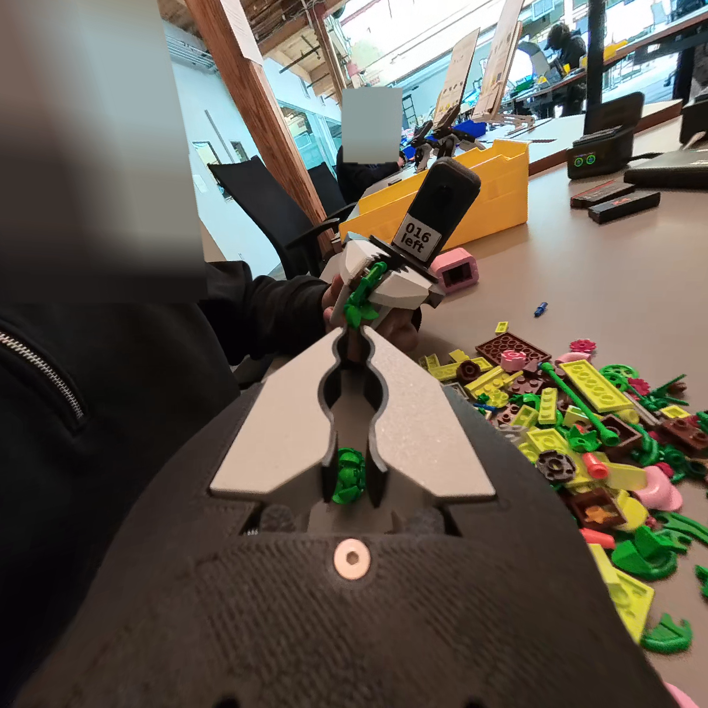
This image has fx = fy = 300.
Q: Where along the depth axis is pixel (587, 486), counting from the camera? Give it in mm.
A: Approx. 139 mm.
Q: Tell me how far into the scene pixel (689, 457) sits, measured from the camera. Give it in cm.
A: Approx. 13.7 cm.
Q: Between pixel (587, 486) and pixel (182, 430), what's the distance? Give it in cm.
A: Approx. 29.2 cm.
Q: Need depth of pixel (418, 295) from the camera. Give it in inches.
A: Approx. 7.3 in.
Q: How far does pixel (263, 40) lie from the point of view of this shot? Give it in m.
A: Approx. 4.688 m.
